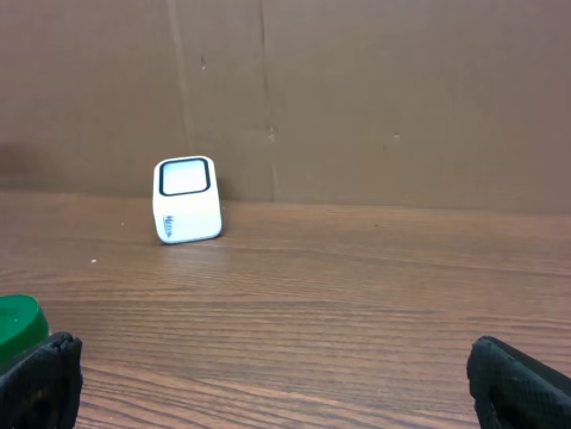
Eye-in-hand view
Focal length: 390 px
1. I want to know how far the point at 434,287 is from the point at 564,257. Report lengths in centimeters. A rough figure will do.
approx. 18 centimeters
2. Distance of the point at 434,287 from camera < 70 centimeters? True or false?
true
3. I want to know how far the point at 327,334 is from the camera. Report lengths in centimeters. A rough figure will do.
approx. 36 centimeters
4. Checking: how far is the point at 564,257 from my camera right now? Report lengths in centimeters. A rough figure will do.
approx. 46 centimeters
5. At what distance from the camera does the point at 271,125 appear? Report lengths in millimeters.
approx. 610 millimeters
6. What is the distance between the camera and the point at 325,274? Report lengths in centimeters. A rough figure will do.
approx. 45 centimeters
